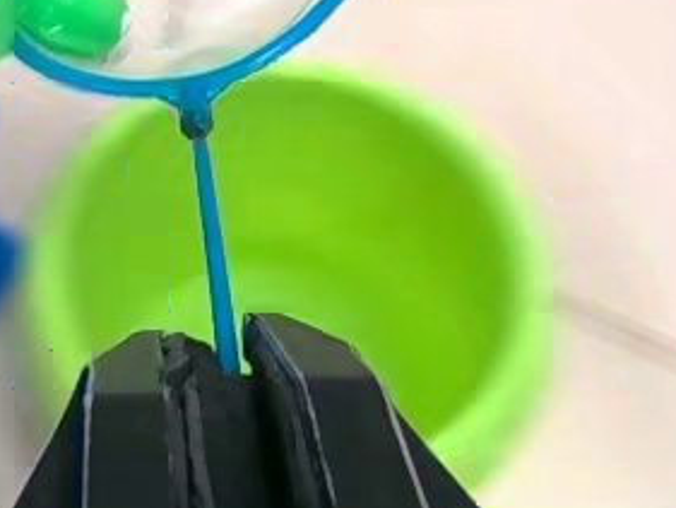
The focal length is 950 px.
> how far is the green fish at <56, 10> from the spot at pixel <176, 10> in real life
I need it in cm. Return JSON.
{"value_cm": 2.3}
> The green fish at <56, 10> — depth (cm)? Return JSON.
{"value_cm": 17.5}
> Is the spot at pixel <176, 10> in excess of 27 cm from the lens? Return JSON.
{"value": false}
